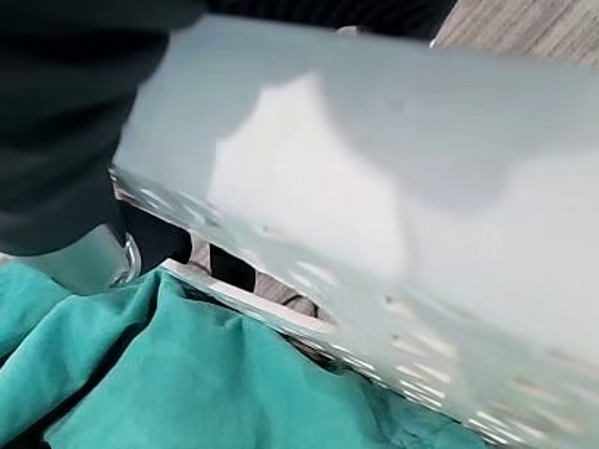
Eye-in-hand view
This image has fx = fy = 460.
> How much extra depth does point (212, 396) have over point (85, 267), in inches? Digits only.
0.8
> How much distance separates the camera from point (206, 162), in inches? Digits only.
2.7
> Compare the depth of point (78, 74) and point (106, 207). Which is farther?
point (106, 207)
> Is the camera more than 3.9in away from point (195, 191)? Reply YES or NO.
NO
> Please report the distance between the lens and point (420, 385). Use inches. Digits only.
3.8
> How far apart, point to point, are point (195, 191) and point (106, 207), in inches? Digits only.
1.0
